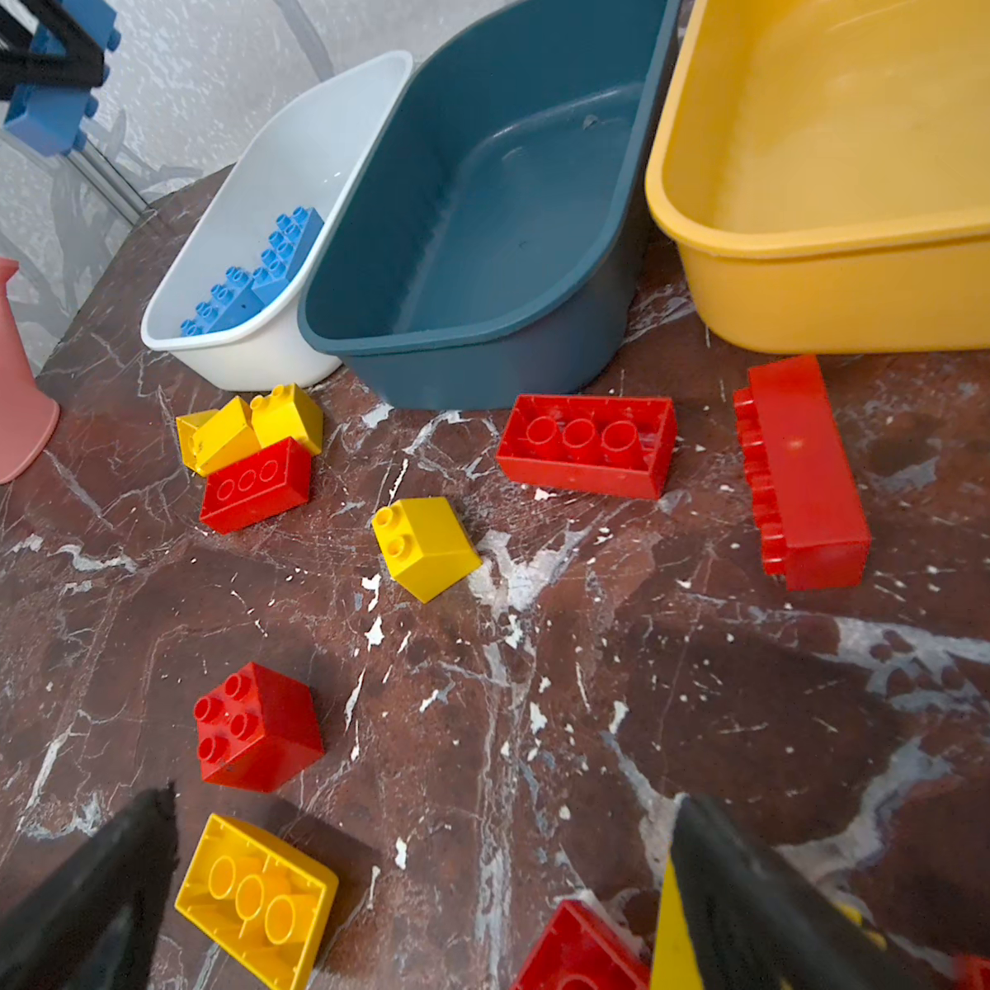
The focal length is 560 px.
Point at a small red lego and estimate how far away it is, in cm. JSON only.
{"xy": [257, 713], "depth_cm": 21.6}
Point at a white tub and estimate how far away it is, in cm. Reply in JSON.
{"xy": [301, 162], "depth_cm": 47.3}
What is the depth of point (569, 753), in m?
0.19
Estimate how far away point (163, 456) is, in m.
0.42
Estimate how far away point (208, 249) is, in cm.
42.3
